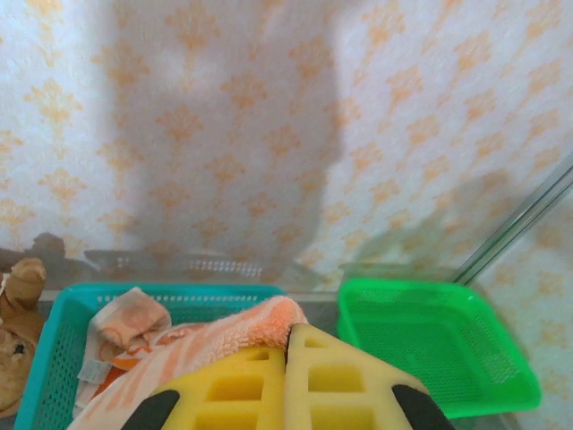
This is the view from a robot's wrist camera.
**Question:** How far off is point [155, 178] from whoever took this picture? Answer in inches.
**Answer:** about 20.1 inches

**Question:** Not the pixel distance, the real one: how far is point [155, 178] from point [172, 297]? Answer in inches.
**Answer:** about 7.5 inches

**Question:** Which is further off, point [106, 38] or point [381, 365]?
**Answer:** point [106, 38]

**Question:** How far back from the lens is point [172, 297]? Answer in inches.
**Answer:** about 22.1 inches

**Question:** Say which is nearer to the lens: point [94, 347] or point [295, 335].
**Answer:** point [295, 335]

**Question:** How far back from the lens is point [345, 381]? Answer in inches.
**Answer:** about 2.8 inches

**Question:** For the log: distance between point [106, 38] and point [381, 365]? Answer in inches.
**Answer:** about 16.9 inches

